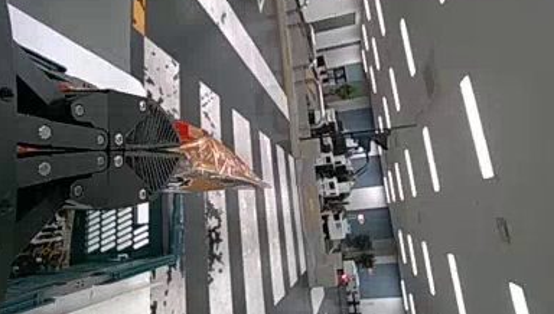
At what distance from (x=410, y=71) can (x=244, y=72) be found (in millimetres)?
4209

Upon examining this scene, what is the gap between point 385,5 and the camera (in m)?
7.98

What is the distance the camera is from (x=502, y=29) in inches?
113.10

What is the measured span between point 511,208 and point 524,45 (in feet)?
5.42

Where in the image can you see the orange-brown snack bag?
(214, 159)

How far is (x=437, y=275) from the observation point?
684.0 centimetres

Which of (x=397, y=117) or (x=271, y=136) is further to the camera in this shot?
(x=397, y=117)

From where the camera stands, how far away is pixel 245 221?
3.30 meters

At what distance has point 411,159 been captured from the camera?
7.86m

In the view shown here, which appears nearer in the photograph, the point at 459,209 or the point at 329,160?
the point at 459,209

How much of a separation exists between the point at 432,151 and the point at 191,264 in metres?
5.17

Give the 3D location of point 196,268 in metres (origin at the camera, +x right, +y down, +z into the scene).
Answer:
(-0.564, 0.788, 2.219)

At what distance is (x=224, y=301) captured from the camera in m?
2.56

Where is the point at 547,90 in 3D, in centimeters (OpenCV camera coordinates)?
(209.5, -52.1, 237.9)

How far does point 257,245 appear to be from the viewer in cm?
353.4

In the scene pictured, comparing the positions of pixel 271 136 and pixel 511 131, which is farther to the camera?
pixel 271 136

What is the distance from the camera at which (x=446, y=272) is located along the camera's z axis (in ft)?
19.98

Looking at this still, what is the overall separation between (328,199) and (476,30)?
289.37 inches
